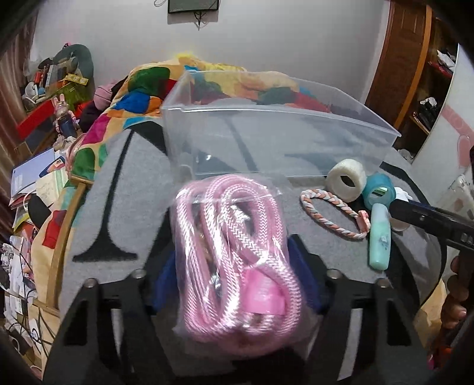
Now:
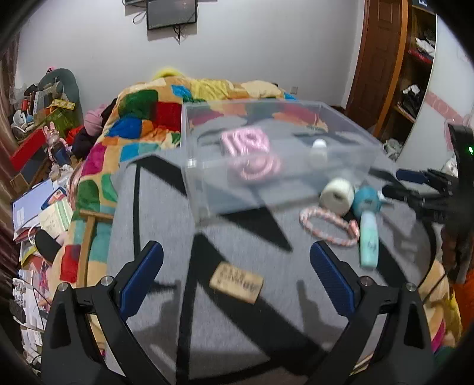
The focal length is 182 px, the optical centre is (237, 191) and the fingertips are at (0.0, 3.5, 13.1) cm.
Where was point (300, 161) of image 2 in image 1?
[305, 137]
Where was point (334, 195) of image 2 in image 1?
[343, 177]
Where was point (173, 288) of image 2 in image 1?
[134, 257]
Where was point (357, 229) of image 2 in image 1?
[367, 221]
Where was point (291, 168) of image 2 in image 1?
[295, 144]
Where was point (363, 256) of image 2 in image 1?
[372, 252]
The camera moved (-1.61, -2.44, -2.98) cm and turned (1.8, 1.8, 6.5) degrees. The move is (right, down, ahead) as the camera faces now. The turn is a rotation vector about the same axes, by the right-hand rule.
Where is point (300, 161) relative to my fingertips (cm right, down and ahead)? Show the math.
Match in image 1: (305, 137)
Lens distortion: too large to triangulate
Estimated depth ≈ 16.6 cm
Right of the camera ≈ 6.1 cm
Down from the camera ≈ -2.9 cm
From the fingertips = (right, down, depth) − fingertips = (6.1, -2.9, 16.6) − (0.0, 3.5, 13.1) = (6.1, -6.4, 3.5) cm
Between the fingers? no
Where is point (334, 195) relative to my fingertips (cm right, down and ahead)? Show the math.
Match in image 1: (343, 177)
Lens distortion: too large to triangulate
Estimated depth ≈ 17.7 cm
Right of the camera ≈ 10.6 cm
Down from the camera ≈ 0.4 cm
From the fingertips = (right, down, depth) − fingertips = (10.6, 0.4, 17.7) − (0.0, 3.5, 13.1) = (10.6, -3.1, 4.6) cm
Between the fingers? no
